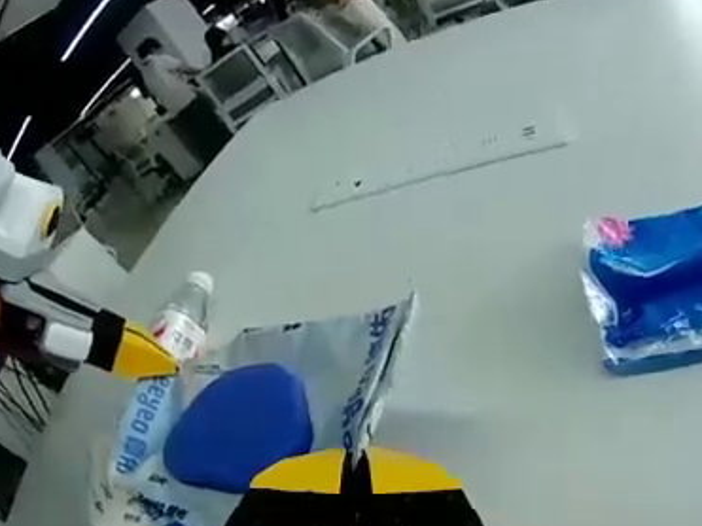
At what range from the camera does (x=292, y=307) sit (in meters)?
0.35

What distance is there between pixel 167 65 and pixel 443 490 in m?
3.77

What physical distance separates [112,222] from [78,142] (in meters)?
1.31

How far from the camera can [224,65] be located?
2.46 meters

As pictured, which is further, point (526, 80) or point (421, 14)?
point (421, 14)

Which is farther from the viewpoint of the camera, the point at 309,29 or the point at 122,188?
the point at 122,188

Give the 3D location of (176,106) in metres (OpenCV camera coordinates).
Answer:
(-1.579, -1.436, 3.202)

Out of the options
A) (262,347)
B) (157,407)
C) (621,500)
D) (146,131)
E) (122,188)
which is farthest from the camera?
(122,188)

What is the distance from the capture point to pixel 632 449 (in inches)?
5.55

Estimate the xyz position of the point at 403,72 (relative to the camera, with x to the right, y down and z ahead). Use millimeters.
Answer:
(98, -348, 668)

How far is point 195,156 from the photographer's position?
3.71m

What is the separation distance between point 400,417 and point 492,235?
0.499 feet

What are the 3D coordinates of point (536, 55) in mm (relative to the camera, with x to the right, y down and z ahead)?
(265, -296, 470)

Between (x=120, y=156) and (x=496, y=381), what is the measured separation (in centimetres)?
536.5

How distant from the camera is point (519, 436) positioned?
0.592 ft

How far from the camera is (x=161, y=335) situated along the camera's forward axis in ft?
1.11

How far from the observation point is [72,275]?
5.310 ft

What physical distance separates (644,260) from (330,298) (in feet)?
0.79

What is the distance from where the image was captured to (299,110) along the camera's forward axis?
83.4 cm

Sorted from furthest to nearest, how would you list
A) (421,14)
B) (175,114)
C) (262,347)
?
(175,114), (421,14), (262,347)

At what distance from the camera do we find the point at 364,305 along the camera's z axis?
0.31 metres

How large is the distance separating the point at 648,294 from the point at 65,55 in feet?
19.99

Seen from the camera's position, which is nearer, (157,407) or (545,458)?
(545,458)
